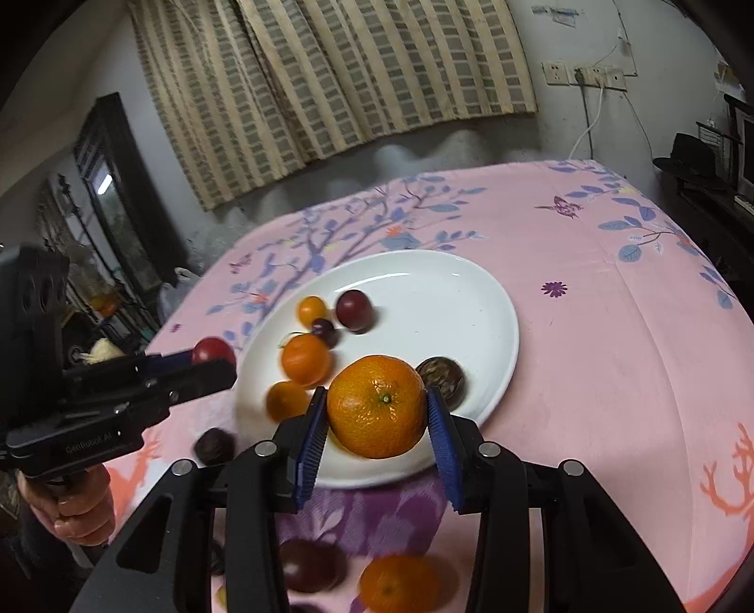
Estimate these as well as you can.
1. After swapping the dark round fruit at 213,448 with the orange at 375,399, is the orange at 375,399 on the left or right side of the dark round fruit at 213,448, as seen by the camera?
Left.
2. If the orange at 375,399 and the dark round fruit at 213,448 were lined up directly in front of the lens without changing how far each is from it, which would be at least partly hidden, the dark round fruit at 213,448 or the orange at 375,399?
The dark round fruit.
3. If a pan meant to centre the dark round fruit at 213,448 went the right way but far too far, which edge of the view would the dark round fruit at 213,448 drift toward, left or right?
Right.
